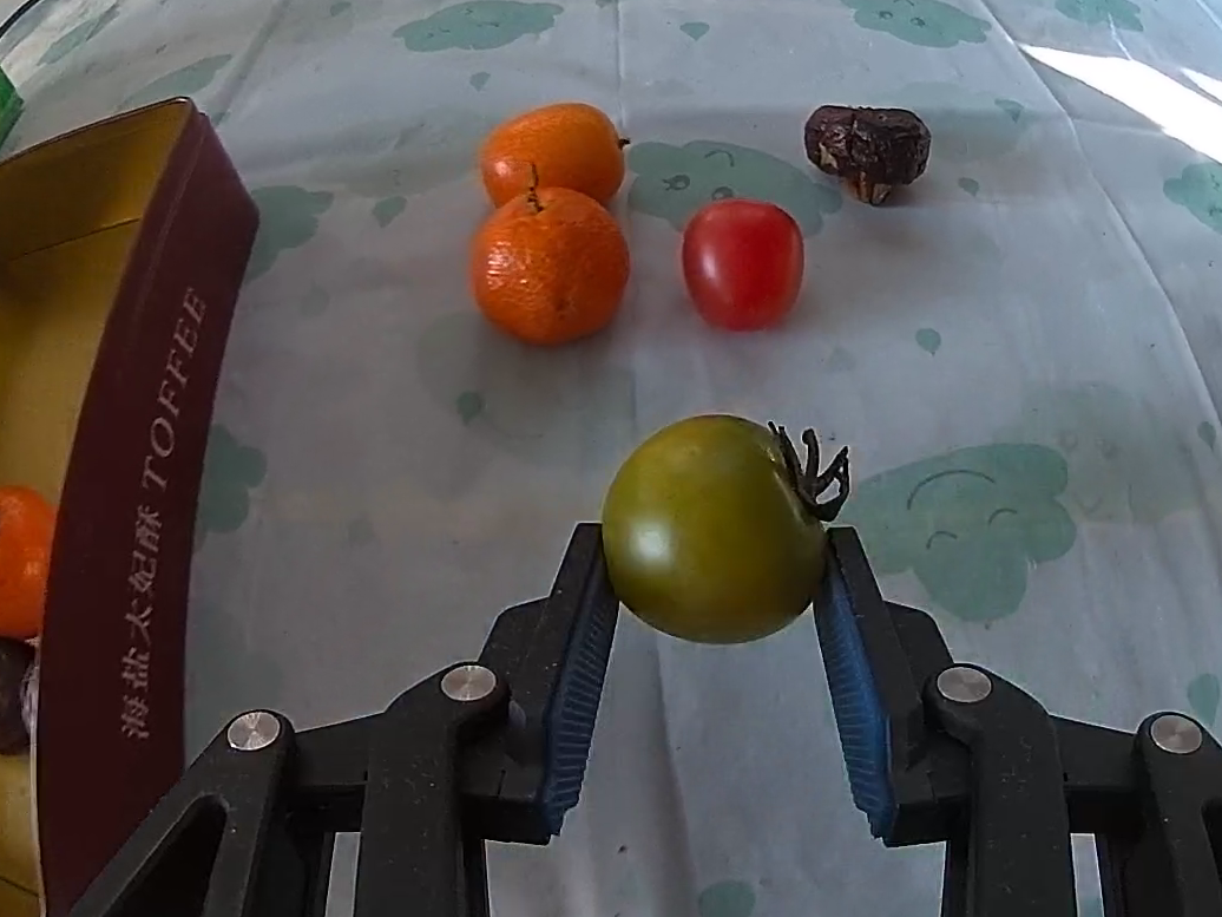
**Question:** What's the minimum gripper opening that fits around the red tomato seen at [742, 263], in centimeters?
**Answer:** 3 cm

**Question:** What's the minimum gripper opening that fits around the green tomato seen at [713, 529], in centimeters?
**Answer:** 3 cm

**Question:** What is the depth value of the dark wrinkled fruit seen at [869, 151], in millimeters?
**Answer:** 199 mm

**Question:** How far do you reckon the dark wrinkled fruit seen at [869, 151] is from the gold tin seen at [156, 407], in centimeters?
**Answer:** 21 cm

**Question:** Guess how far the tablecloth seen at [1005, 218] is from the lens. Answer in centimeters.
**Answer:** 22 cm

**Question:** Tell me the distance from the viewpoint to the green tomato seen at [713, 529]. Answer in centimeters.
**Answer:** 10 cm

